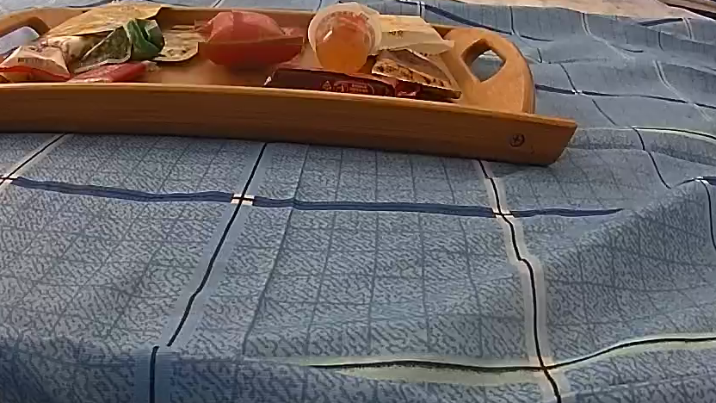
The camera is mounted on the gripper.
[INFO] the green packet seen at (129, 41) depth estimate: 38.8 cm
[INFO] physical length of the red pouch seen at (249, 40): 6.0 cm
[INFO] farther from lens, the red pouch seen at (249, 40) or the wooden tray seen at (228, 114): the red pouch
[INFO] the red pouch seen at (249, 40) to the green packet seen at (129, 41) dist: 8.1 cm
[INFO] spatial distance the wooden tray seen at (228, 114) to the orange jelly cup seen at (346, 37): 12.2 cm
